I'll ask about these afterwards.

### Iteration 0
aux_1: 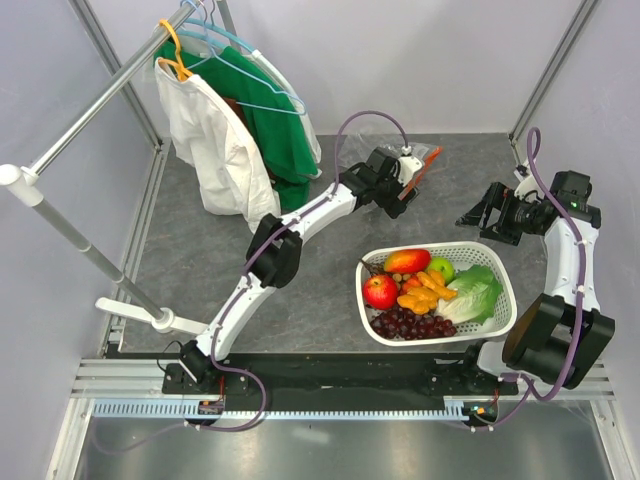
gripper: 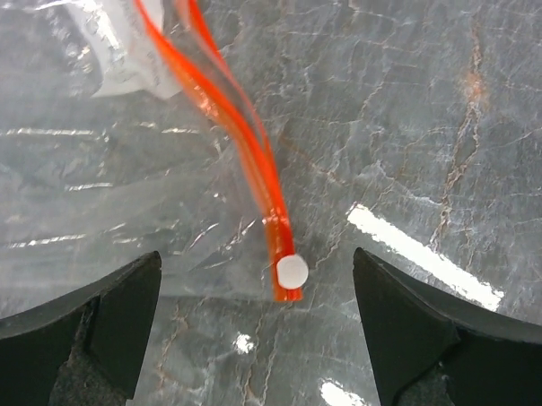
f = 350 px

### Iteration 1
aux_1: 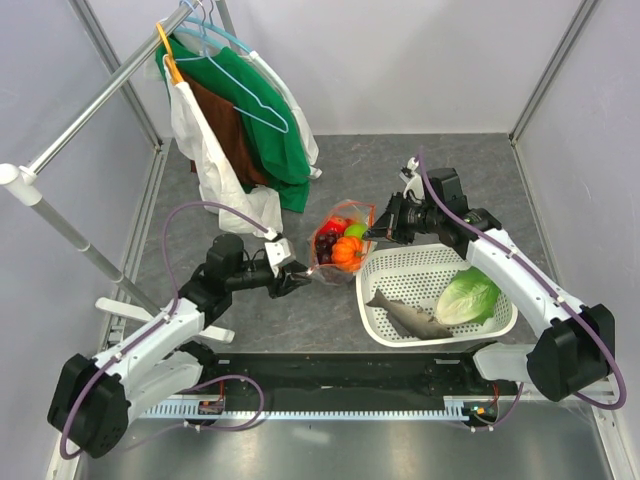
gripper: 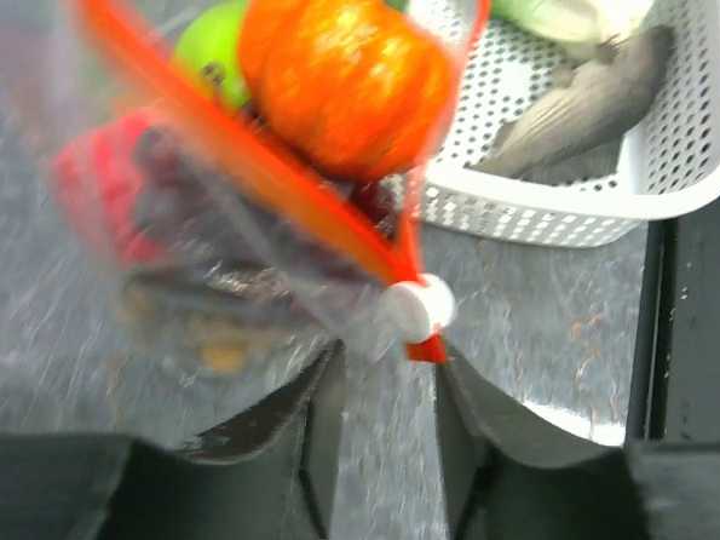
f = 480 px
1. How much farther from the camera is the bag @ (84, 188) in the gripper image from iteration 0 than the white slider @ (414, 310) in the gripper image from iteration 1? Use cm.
7
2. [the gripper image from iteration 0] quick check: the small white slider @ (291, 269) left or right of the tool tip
right
